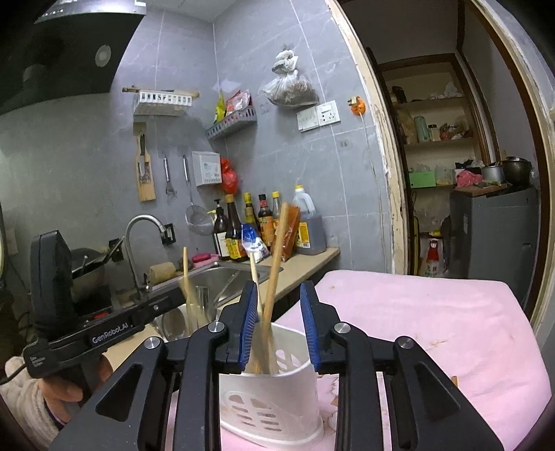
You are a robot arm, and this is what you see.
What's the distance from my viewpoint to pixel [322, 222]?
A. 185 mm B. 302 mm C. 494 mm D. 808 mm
D.
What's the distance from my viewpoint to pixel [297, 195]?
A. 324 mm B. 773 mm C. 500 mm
B.
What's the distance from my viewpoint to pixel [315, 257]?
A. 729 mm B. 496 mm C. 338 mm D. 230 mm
A.
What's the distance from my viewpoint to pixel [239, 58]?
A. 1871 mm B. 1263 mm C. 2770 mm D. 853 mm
D.
